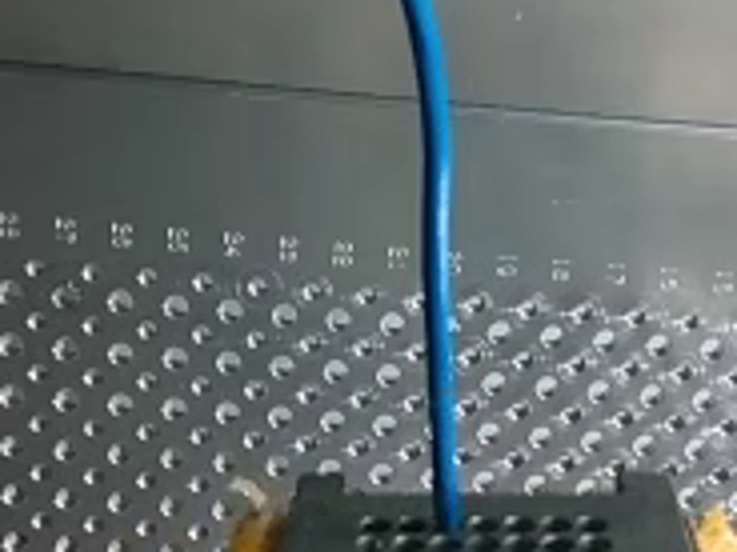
What distance separates the spot at [238, 202] from the camera? Measure in centimetres. 44.2 cm
distance camera the spot at [654, 98]
Measure in centimetres. 42.3 cm
What's the distance from my viewpoint to the spot at [482, 78]? Measure in centimetres. 42.6 cm
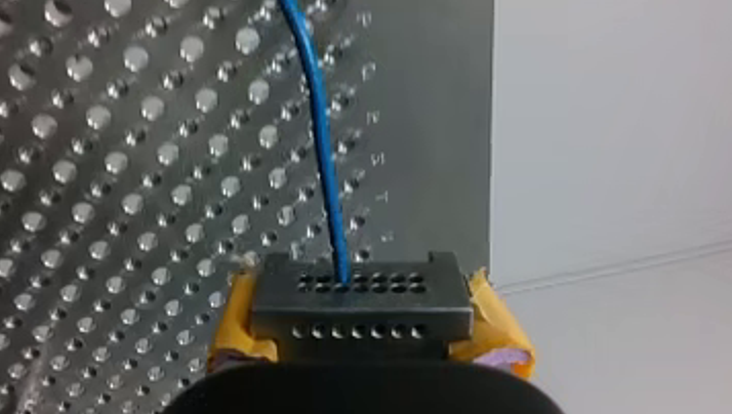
What distance separates the spot at [113, 156] from the camera? Measure in centimetres. 23.9 cm
distance camera the spot at [267, 326]
Measure in centimetres. 11.5 cm
What's the distance from my viewpoint to the spot at [374, 216]? Measure in centimetres. 27.7 cm
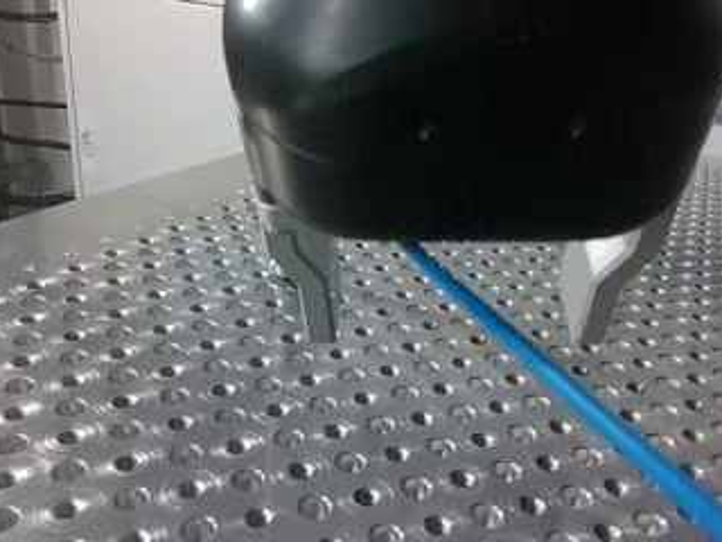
What distance separates the spot at [138, 80] from the camera? Measure in centimetres. 151.4 cm
distance camera the spot at [91, 276]
Measure in centimetres. 28.3 cm
What's the distance from my viewpoint to the spot at [666, 516]? Measure in centimetres. 18.1 cm
